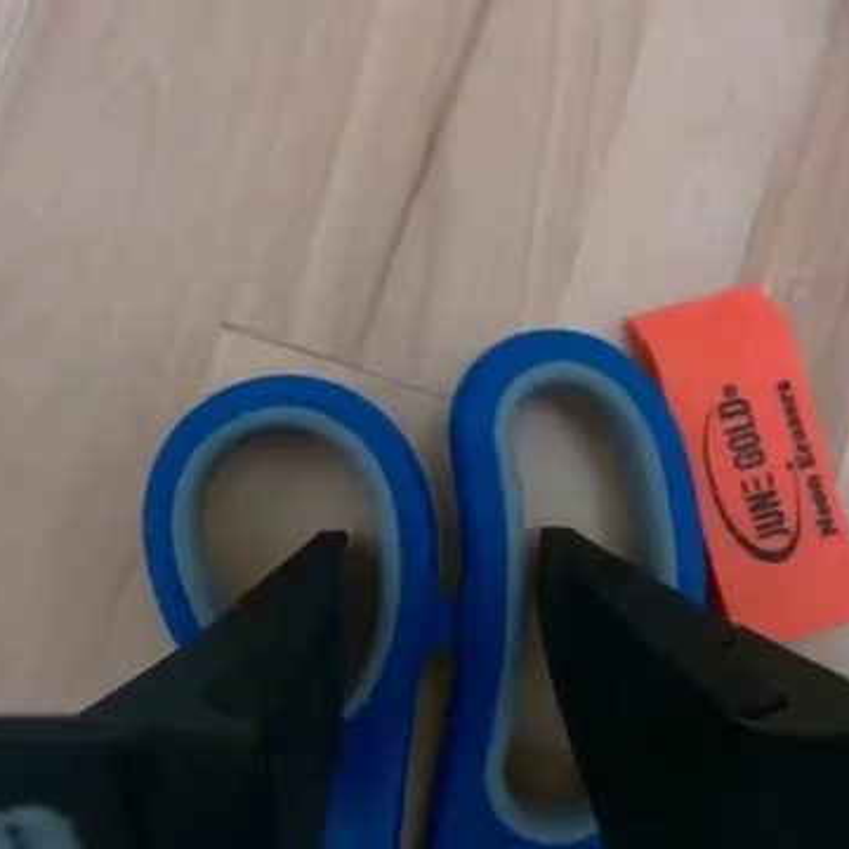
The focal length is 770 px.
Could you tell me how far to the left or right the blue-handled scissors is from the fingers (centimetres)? 0.3 to the left
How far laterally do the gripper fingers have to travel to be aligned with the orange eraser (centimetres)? 4.5 to the right
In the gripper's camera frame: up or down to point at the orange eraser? up
